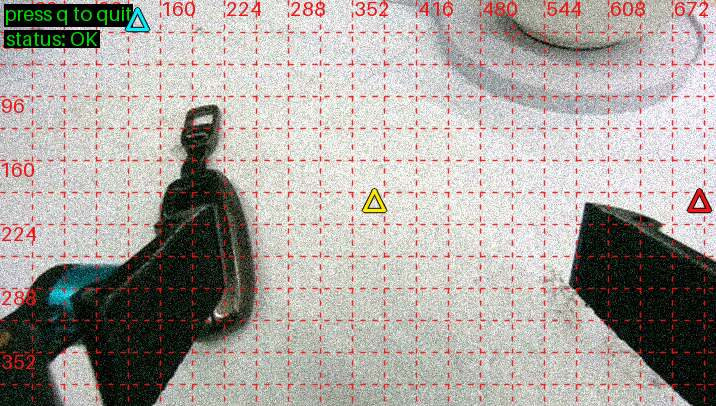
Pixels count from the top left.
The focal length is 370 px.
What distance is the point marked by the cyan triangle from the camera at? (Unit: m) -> 0.327
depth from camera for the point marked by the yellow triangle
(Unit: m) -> 0.192
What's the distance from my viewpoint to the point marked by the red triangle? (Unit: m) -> 0.179
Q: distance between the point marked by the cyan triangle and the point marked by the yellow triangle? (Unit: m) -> 0.296
